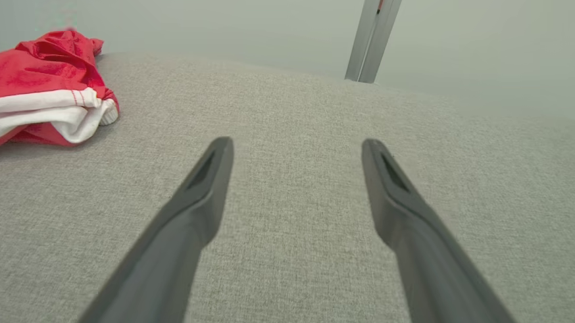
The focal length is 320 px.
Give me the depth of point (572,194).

Its depth is about 11.7 inches.

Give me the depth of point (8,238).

Its depth is about 7.7 inches.

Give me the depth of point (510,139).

Its depth is about 14.5 inches.

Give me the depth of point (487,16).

Its depth is about 25.5 inches.

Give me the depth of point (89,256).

Its depth is about 7.7 inches.

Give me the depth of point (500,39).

Its depth is about 26.5 inches.

